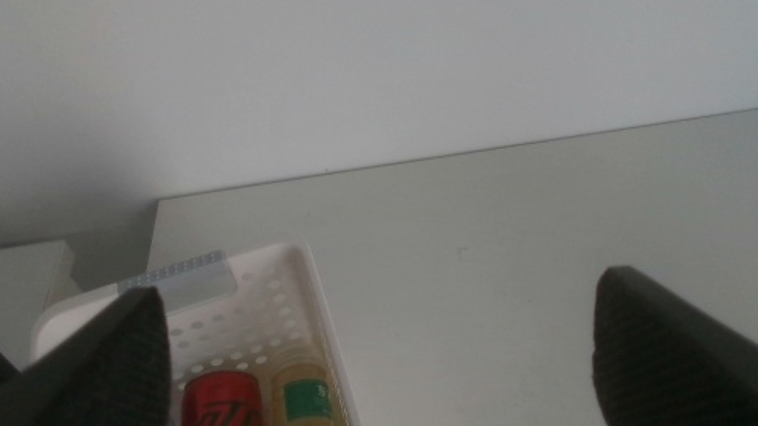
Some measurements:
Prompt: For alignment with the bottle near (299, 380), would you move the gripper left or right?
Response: left

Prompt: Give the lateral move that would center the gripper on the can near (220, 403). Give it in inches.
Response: left by 4.0 in

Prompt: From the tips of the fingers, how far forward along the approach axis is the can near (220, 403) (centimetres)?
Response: 28.1 cm

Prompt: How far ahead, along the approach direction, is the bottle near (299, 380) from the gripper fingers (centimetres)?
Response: 29.3 cm

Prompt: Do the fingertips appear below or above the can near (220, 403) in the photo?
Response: above

